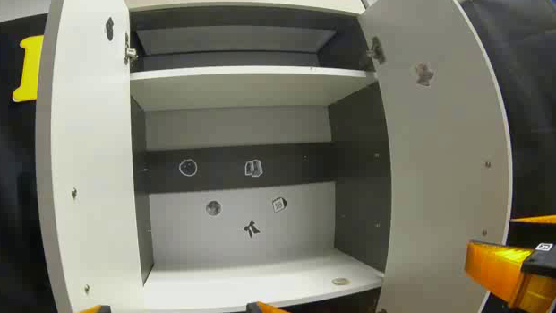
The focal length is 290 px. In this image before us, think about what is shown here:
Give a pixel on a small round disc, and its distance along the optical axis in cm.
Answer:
[339,281], 50.7 cm

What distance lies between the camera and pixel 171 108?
0.651 meters

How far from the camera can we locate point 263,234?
0.707 metres

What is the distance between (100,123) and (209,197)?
17.27 inches

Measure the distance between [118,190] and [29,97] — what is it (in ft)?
2.564

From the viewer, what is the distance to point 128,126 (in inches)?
15.56

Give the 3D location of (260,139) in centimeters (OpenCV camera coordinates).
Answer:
(-4.4, -4.8, 72.5)

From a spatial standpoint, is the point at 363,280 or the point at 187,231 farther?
the point at 187,231

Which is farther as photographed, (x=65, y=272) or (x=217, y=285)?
(x=217, y=285)

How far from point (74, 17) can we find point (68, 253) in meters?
0.241

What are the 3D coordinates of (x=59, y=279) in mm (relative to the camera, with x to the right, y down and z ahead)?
(-151, 104, 144)

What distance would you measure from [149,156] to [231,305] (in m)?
0.432

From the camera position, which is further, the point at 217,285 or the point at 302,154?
the point at 302,154

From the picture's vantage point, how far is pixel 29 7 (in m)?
0.717

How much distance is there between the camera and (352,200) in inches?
26.57

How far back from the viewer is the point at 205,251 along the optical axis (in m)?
0.657

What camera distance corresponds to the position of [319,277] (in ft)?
1.747

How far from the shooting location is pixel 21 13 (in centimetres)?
69.5
